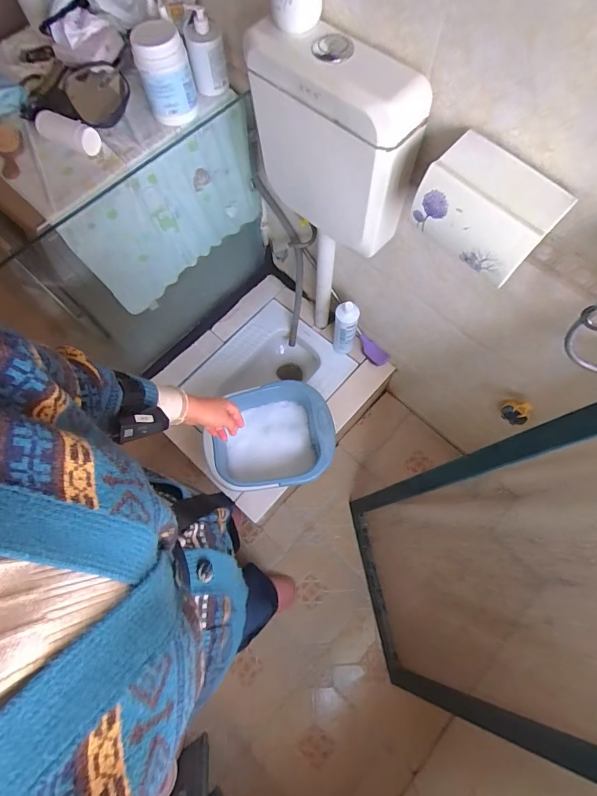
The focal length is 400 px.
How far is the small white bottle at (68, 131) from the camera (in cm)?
87.9
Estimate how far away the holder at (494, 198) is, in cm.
66.1
